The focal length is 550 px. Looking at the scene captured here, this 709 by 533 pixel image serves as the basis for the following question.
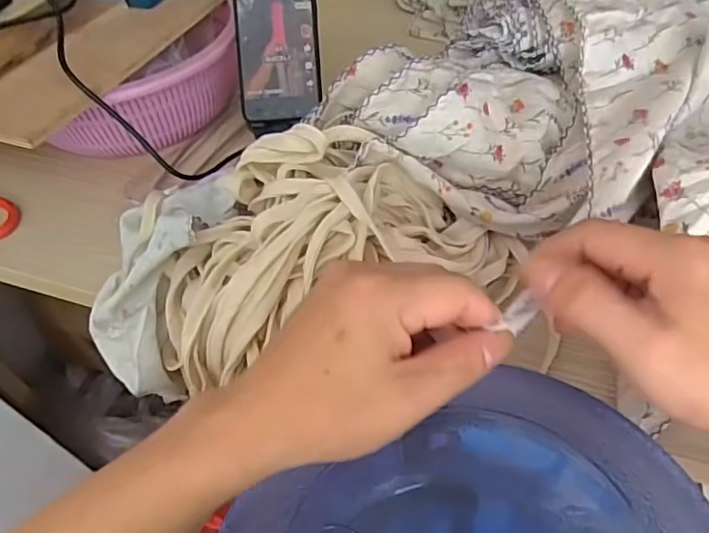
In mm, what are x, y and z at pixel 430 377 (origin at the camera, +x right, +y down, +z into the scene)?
(34, 49, 243)

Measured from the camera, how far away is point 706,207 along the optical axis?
1.064 feet

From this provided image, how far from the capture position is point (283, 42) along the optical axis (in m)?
0.514

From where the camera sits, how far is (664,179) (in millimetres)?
343

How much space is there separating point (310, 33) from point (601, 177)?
0.309 metres

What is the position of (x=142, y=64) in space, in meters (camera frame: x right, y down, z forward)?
(-0.196, -0.188, 0.525)

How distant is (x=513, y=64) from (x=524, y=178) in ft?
0.420

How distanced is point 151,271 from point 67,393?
2.665ft

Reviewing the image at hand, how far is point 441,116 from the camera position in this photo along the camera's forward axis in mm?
360

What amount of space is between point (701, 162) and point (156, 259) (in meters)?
0.367

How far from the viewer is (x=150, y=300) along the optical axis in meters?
0.409

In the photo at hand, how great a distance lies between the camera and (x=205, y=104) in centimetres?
58.2

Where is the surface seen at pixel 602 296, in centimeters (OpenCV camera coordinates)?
(10.7, 1.3, 23.4)

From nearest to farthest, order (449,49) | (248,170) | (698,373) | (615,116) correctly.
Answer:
(698,373) → (615,116) → (248,170) → (449,49)

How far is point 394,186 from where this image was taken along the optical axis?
40.5 cm

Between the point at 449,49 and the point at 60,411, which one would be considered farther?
the point at 60,411

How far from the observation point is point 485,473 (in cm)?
28.4

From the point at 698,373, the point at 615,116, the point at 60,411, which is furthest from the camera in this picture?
the point at 60,411

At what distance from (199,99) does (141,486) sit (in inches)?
17.02

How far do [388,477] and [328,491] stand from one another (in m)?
0.032

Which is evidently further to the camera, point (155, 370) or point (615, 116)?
point (155, 370)

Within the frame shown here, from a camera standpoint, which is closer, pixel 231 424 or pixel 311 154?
pixel 231 424

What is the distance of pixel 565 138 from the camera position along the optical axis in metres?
0.390
